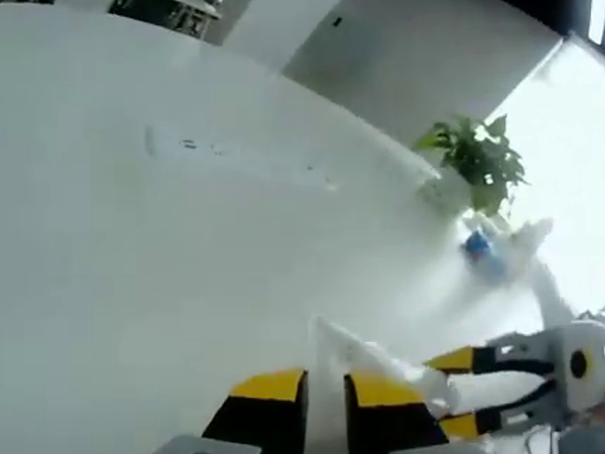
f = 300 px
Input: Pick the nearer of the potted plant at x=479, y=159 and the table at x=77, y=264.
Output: The table.
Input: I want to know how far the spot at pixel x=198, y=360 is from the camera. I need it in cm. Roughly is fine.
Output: 15 cm.
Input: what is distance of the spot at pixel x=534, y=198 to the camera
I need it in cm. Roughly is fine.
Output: 166 cm.
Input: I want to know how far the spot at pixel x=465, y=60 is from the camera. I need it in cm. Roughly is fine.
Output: 188 cm.
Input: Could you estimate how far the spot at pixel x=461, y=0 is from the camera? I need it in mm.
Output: 1806 mm.
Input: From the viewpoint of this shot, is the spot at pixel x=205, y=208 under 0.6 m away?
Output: Yes.
